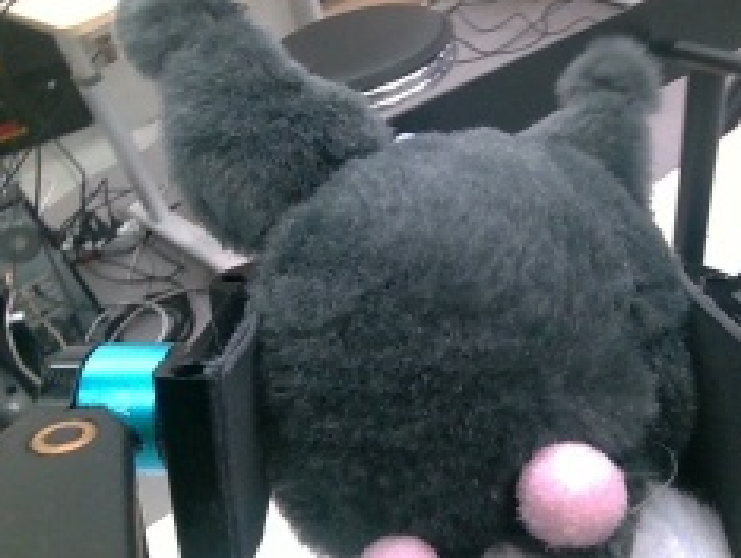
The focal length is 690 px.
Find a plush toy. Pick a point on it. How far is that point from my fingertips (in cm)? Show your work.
Where the fingertips would meet: pixel (467, 350), depth ≈ 11.4 cm
Plush toy: pixel (470, 283), depth ≈ 8.0 cm
Ahead = object depth - fingertip depth = 8.0 - 11.4 = -3.4 cm
Right of the fingertips ≈ -0.2 cm
Down from the fingertips ≈ -1.0 cm
Distance = sqrt(ahead^2 + right^2 + down^2) = sqrt((-3.4)^2 + (-0.2)^2 + (-1.0)^2) = 3.5 cm
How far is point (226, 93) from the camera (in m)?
0.090
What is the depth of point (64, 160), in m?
2.222
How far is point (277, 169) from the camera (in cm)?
9.1
